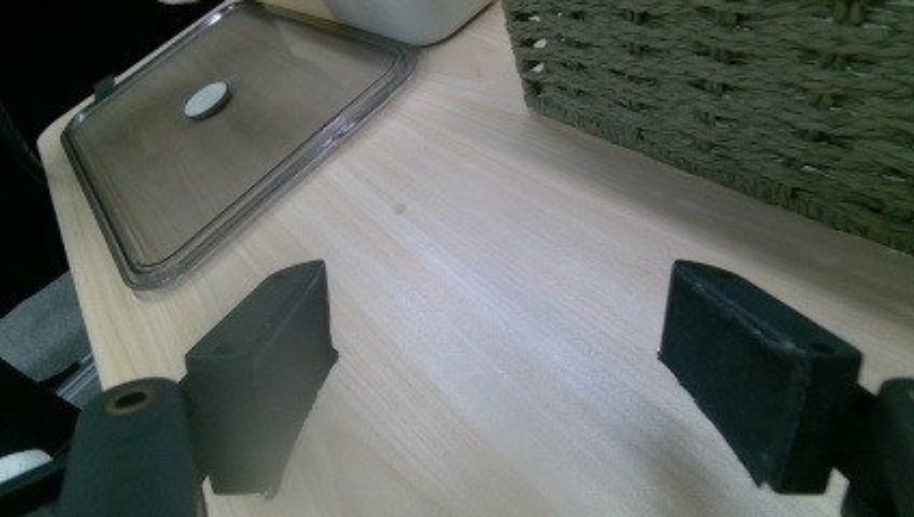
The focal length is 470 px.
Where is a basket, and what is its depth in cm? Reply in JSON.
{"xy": [753, 91], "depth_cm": 13.4}
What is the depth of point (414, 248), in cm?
19.6
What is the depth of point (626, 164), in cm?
18.5
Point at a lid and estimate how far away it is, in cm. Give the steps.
Pixel: (220, 123)
Endpoints: (100, 218), (338, 25)
Apparent size = √((338 − 100)² + (218 − 25)²) = 306 px
True size ≈ 20.3 cm
Depth = focal length × true size ÷ apparent size = 470 × 20.3 ÷ 306 = 31.2 cm
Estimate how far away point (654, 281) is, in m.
0.154
